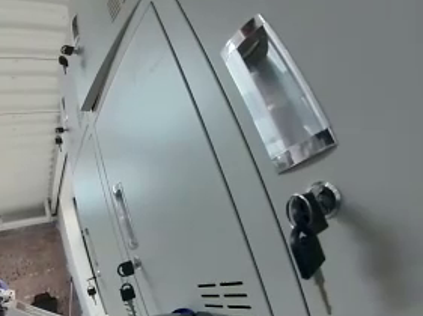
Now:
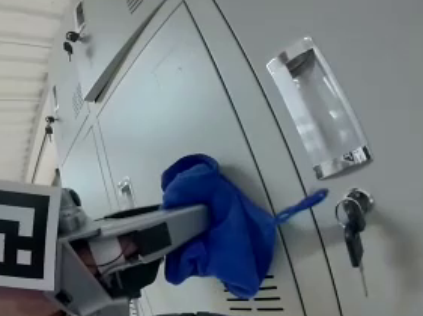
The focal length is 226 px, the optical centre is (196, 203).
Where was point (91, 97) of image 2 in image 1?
[87, 106]
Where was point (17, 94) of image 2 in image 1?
[36, 106]
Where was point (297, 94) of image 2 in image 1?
[250, 78]
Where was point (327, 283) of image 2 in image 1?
[296, 295]
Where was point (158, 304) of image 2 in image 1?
[152, 307]
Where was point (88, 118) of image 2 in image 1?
[88, 126]
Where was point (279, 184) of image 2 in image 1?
[239, 181]
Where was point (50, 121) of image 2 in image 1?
[60, 131]
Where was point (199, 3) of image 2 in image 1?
[163, 2]
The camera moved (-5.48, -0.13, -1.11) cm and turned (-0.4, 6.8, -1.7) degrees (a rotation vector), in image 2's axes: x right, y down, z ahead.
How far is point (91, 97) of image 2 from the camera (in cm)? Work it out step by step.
Same point in image 1: (87, 106)
Lens distortion: too large to triangulate
Estimated depth ≈ 37.7 cm
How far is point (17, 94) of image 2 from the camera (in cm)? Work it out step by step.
Same point in image 1: (36, 106)
Lens distortion: too large to triangulate
Estimated depth ≈ 181.9 cm
